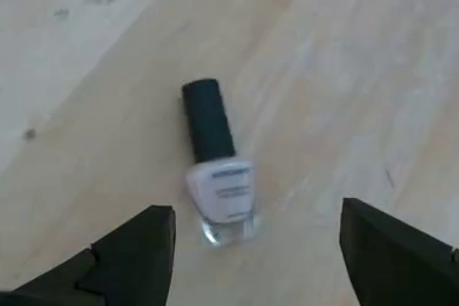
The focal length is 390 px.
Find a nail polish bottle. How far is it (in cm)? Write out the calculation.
Position in the image: (216, 168)
Endpoints: (195, 82), (237, 239)
Size in pixels = √((237 - 195)² + (239 - 82)²) = 163 px
Physical size ≈ 6.4 cm
Distance from the camera = focal length × physical size / size in pixels = 390 × 6.4 / 163 = 15.3 cm
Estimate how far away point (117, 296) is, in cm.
6.3
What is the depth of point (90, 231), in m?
0.142
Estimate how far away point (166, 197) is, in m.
0.151
